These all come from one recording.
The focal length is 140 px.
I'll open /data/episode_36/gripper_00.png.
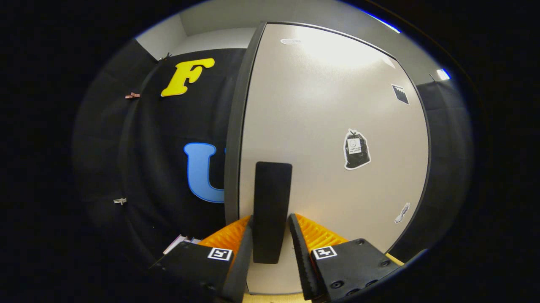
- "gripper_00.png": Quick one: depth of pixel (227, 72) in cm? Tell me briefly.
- From the lens, pixel (227, 72) is about 60.0 cm away.
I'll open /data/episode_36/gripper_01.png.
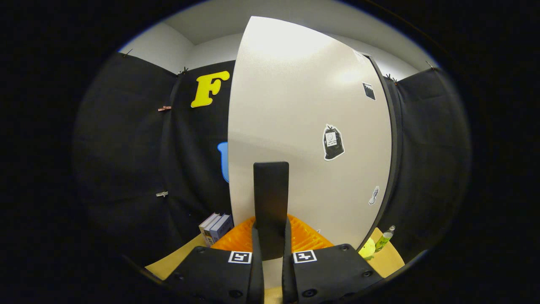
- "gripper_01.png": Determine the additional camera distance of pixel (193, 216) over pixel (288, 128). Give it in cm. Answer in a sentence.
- The camera's distance to pixel (193, 216) is greater than its distance to pixel (288, 128) by 60.2 cm.
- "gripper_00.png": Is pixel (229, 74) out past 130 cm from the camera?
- no
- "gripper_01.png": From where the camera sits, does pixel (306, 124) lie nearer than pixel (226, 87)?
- yes
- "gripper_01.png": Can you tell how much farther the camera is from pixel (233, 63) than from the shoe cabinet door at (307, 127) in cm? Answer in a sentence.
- The distance from the camera to pixel (233, 63) minus the distance to the shoe cabinet door at (307, 127) comes out to 61.2 cm.
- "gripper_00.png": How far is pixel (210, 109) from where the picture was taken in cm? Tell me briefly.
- The z-distance from the camera to pixel (210, 109) is 58.7 cm.
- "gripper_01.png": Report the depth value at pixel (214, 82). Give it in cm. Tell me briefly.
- The z-distance from the camera to pixel (214, 82) is 78.4 cm.
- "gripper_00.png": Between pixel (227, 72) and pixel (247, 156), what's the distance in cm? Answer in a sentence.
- The vector from pixel (227, 72) to pixel (247, 156) has a length of 74.1 cm.
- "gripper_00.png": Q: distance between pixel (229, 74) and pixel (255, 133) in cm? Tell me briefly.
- distance from pixel (229, 74) to pixel (255, 133) is roughly 70.7 cm
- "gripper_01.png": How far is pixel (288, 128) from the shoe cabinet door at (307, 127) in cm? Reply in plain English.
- Straight-line distance, pixel (288, 128) to the shoe cabinet door at (307, 127): 2.5 cm.
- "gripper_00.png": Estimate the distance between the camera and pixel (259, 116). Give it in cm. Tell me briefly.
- The image puts pixel (259, 116) at a depth of 15.1 cm.
